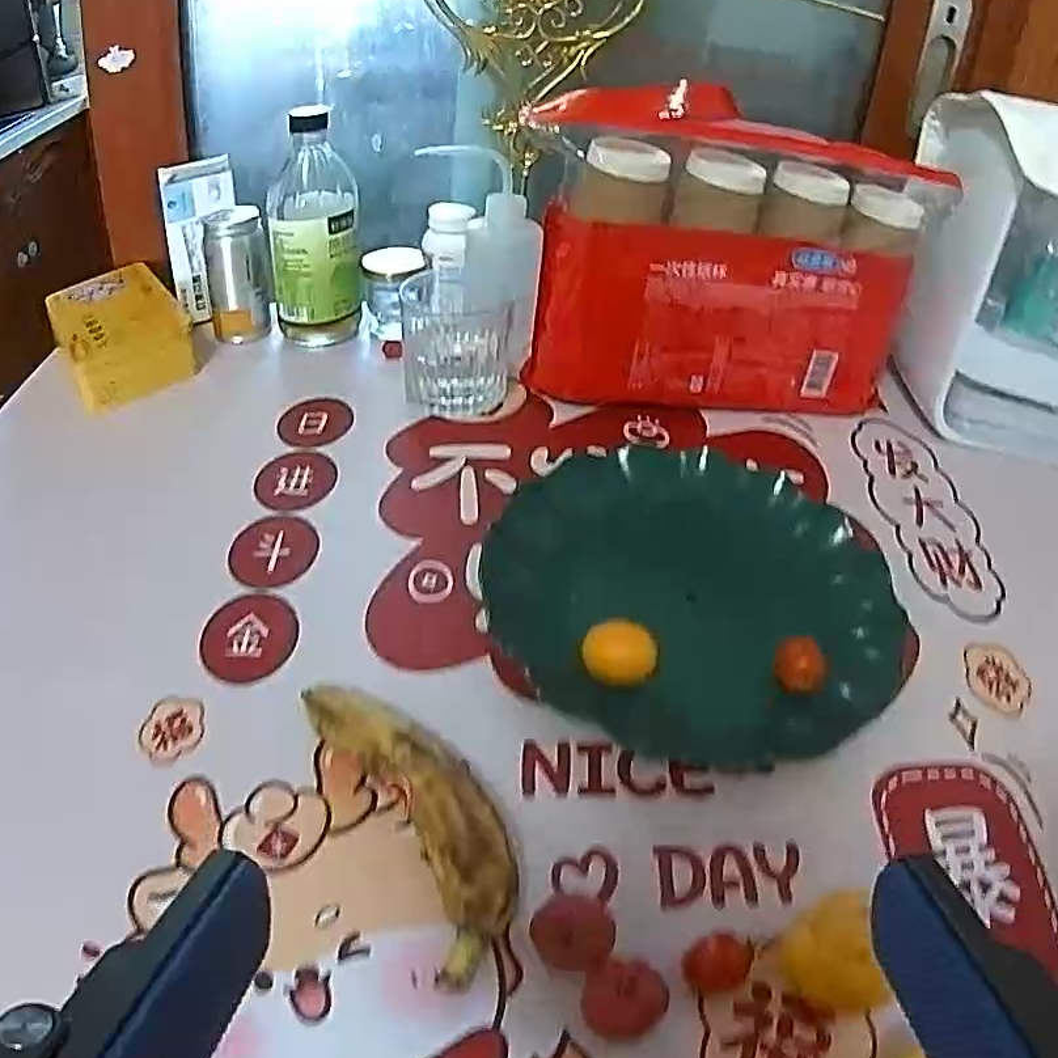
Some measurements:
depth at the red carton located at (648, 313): 52.0cm.
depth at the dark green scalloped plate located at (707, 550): 48.1cm.
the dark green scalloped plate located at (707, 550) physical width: 24.0cm.
